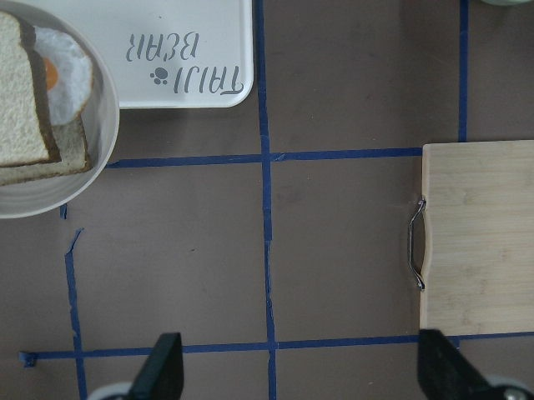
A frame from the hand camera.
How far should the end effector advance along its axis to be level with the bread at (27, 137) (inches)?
The bread at (27, 137): 5.7 in.
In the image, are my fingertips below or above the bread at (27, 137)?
In the image, the fingertips are below the bread at (27, 137).
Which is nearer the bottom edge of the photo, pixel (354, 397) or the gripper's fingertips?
Pixel (354, 397) is nearer the bottom of the photo than the gripper's fingertips.
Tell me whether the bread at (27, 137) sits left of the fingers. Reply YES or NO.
YES
